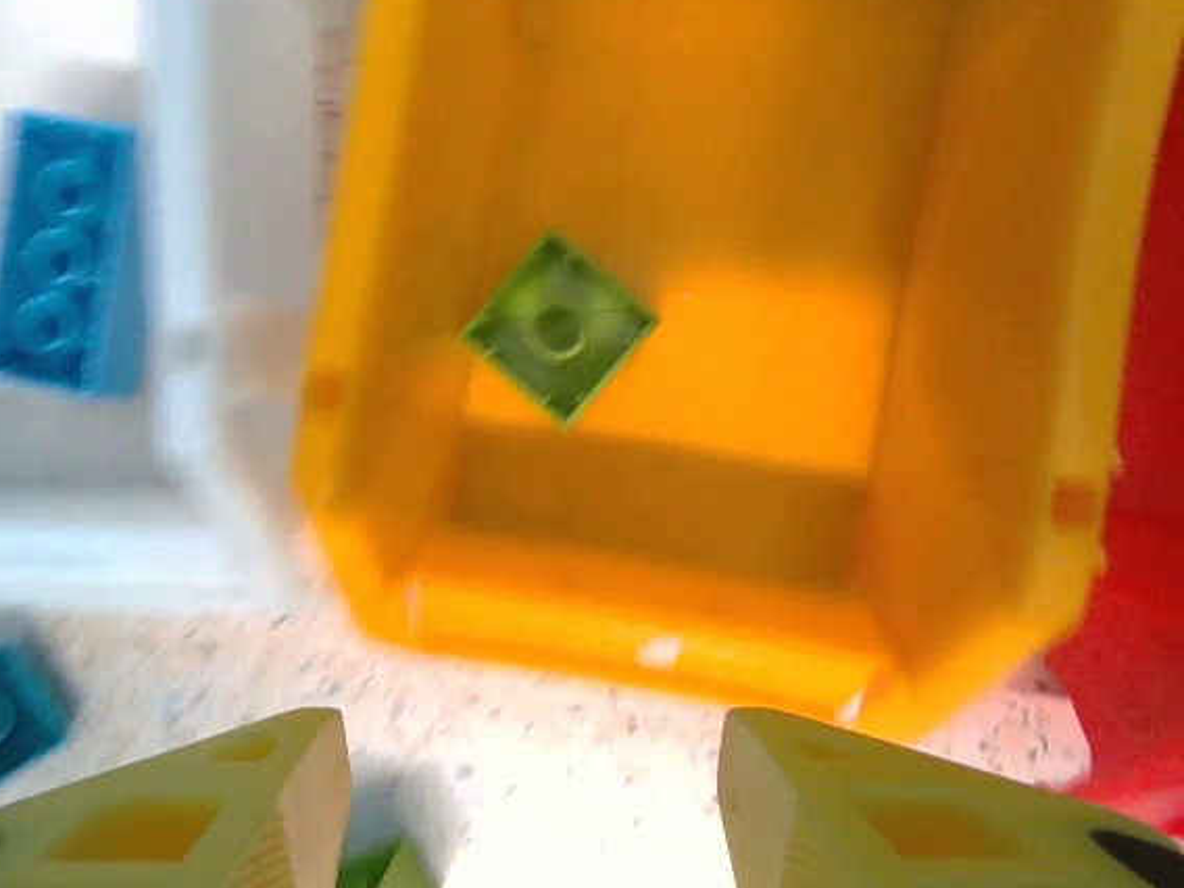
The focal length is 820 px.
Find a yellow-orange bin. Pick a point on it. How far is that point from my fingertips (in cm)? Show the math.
Where the fingertips would meet: pixel (532, 749), depth ≈ 9.3 cm
Yellow-orange bin: pixel (857, 157), depth ≈ 18.8 cm
Ahead = object depth − fingertip depth = 18.8 − 9.3 = 9.5 cm
Right of the fingertips ≈ 7.7 cm
Down from the fingertips ≈ -10.2 cm
Total distance = √(ahead² + right² + down²) = √(9.5² + 7.7² + (-10.2)²) = 15.9 cm
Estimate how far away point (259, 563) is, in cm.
16.7
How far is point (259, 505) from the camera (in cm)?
14.9
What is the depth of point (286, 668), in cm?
21.5
